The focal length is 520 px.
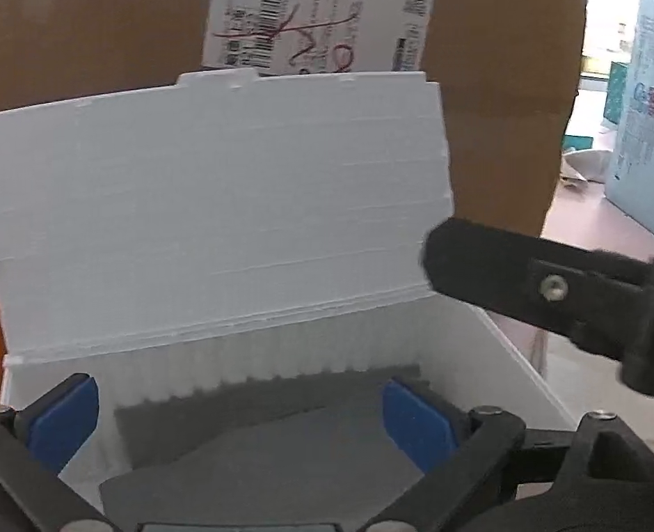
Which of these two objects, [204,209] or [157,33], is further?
[157,33]

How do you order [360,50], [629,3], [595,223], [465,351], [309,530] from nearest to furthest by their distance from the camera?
[309,530]
[465,351]
[360,50]
[595,223]
[629,3]

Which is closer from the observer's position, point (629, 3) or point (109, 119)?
point (109, 119)

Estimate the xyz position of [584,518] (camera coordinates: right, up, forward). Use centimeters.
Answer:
(3.9, -3.6, 6.2)

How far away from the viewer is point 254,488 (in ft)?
0.703

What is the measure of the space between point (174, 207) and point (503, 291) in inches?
5.44

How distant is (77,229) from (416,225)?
0.152 metres

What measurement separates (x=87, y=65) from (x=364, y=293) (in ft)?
0.625

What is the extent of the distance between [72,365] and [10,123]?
4.13 inches

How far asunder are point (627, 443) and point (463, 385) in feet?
0.551

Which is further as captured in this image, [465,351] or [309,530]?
[465,351]

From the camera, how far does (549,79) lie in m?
0.340

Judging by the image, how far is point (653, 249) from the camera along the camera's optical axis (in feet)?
1.649

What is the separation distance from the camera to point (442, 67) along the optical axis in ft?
1.024

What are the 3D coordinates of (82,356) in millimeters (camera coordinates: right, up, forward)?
(-101, -39, 198)

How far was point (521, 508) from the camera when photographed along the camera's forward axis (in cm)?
6.6

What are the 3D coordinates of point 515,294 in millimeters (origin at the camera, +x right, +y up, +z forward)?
(45, -7, 116)

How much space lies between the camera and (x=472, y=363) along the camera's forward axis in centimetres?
24.4

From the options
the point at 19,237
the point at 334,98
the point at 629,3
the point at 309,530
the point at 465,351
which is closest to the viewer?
the point at 309,530

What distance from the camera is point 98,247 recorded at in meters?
0.197

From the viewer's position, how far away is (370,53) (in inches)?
11.58

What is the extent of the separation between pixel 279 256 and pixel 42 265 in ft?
0.330

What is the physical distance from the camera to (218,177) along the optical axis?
21.0cm
